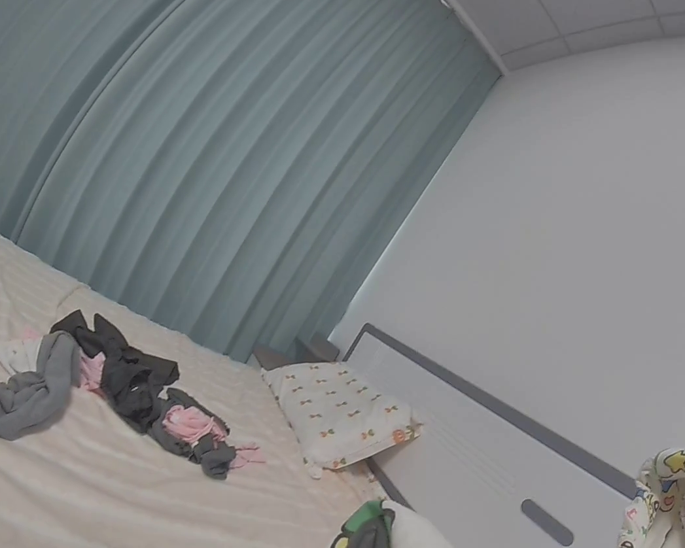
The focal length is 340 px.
Question: Which is the far one, point (517, 443) or point (428, 365)?
Answer: point (428, 365)

Question: Guess how far point (322, 271) is from the lens.
Answer: 1.92 m

Question: Is point (496, 254) less than 0.8 m away from where the picture was taken?
Answer: no

